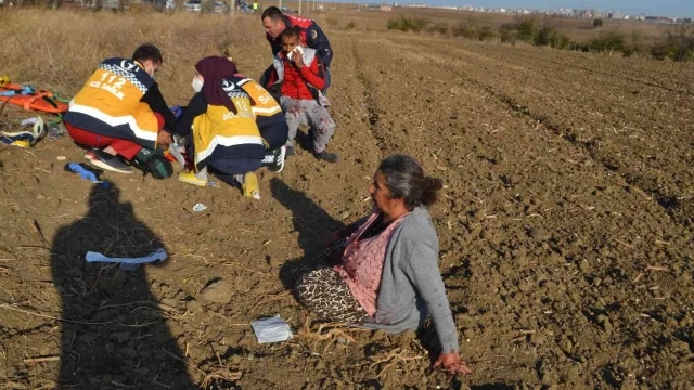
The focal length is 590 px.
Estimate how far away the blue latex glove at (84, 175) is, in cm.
506.2
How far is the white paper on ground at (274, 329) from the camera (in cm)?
328.5
